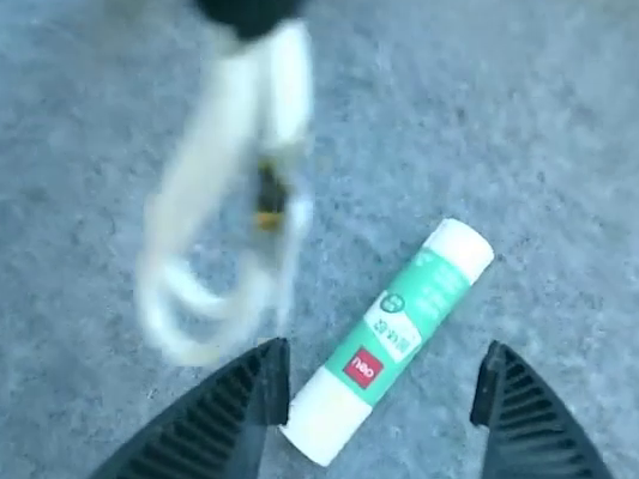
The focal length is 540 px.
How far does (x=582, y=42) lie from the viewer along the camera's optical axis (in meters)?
0.20

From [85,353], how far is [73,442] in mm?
29

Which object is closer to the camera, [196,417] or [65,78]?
[196,417]

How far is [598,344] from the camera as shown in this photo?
0.16 m

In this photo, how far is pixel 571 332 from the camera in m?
0.16

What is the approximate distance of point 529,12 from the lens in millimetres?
204

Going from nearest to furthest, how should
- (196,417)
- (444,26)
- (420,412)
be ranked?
(196,417)
(420,412)
(444,26)

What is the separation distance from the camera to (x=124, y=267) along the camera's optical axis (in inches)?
7.76

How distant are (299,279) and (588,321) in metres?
0.09

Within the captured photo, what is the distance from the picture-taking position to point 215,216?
0.20 metres

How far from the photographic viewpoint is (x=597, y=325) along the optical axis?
16.3 cm

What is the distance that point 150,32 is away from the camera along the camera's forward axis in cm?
23.1

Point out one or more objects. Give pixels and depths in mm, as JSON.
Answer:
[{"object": "glue stick", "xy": [393, 337], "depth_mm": 156}, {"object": "green label", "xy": [414, 307], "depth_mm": 158}]

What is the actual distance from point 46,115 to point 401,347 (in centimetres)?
17.3

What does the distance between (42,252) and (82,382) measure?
0.05 m

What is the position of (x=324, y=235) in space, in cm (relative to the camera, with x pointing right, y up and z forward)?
(0.2, 0.1, 18.8)

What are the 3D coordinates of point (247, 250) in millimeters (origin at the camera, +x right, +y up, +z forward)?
(-25, -4, 191)

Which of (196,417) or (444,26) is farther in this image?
(444,26)
